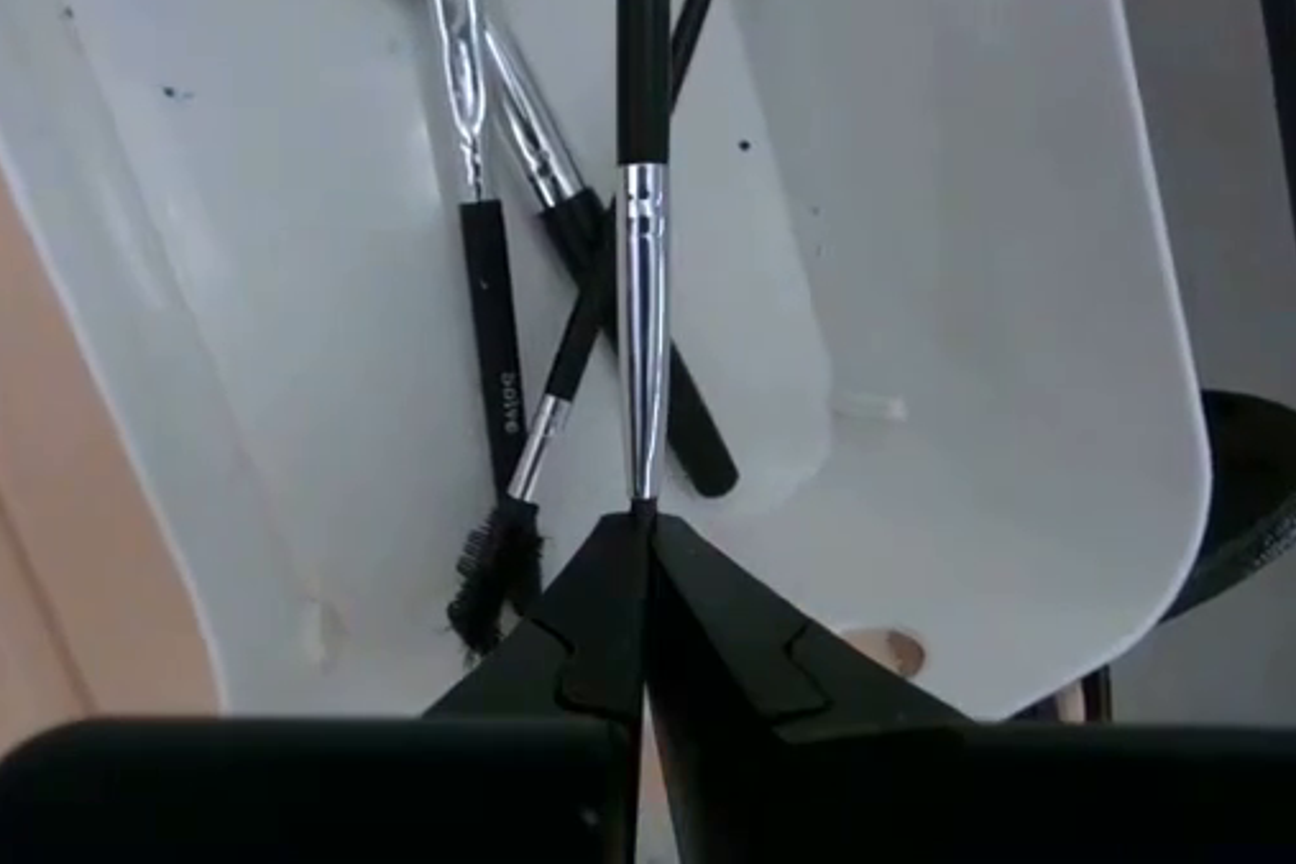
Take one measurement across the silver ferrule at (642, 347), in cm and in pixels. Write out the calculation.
Real size ≈ 4.1 cm
Endpoints: (642, 164), (642, 497)
Size in pixels = 497 - 164 = 333 px
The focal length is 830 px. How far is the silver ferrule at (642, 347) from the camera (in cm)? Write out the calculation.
Distance from the camera = focal length * real size / size in pixels = 830 * 4.1 / 333 = 10.2 cm
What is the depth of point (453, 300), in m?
0.166
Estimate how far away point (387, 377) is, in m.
0.164
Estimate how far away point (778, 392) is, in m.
0.185
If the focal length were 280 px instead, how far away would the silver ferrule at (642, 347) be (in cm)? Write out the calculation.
Distance from the camera = focal length * real size / size in pixels = 280 * 4.1 / 333 = 3.4 cm
